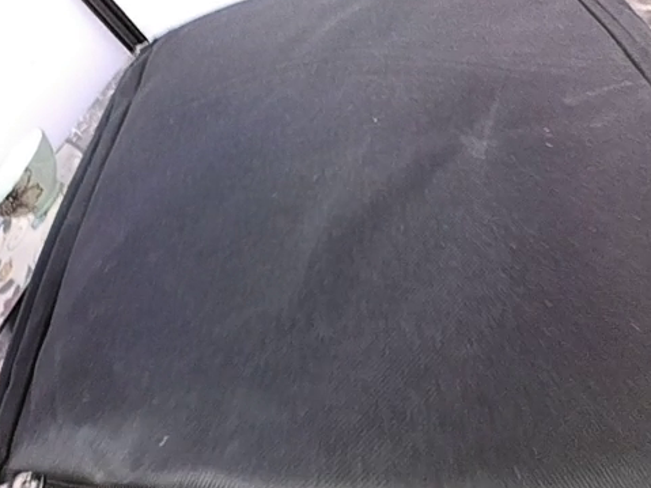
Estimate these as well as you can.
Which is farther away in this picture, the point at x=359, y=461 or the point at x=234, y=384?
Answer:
point at x=234, y=384
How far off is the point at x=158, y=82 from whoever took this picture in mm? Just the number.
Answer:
230
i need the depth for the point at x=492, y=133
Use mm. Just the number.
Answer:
131
